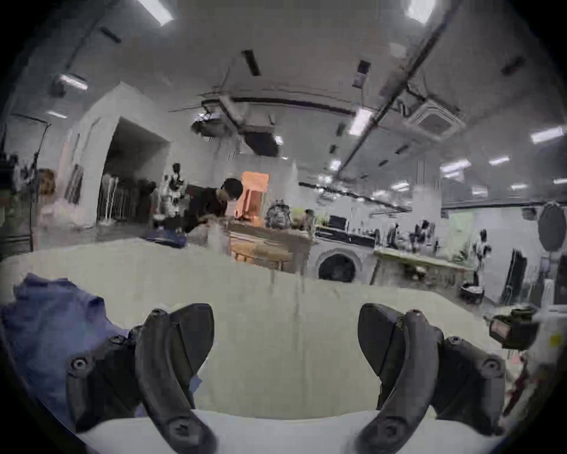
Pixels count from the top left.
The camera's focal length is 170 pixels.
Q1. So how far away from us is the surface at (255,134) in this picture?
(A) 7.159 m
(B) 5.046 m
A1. (B)

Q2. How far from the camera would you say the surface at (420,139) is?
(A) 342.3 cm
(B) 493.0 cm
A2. (B)

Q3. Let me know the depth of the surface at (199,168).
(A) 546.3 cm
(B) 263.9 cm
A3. (A)

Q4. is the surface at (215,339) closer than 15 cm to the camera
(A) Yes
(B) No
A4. (B)

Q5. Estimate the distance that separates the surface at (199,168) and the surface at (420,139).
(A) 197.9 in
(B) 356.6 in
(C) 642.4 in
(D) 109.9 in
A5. (B)

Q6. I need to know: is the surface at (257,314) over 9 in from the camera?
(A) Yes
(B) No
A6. (A)

